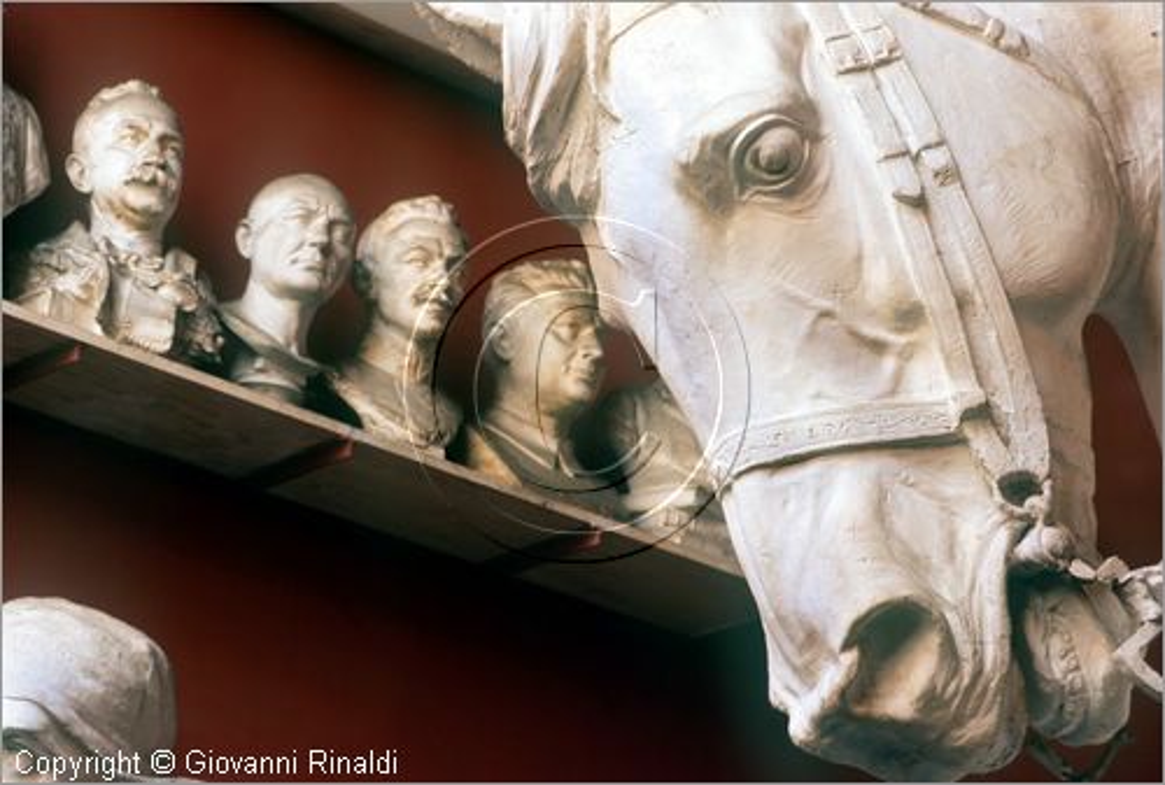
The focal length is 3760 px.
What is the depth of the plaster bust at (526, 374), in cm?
590.2
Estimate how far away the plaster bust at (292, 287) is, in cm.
603.9
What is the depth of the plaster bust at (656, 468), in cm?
589.8
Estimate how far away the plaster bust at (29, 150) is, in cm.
585.5
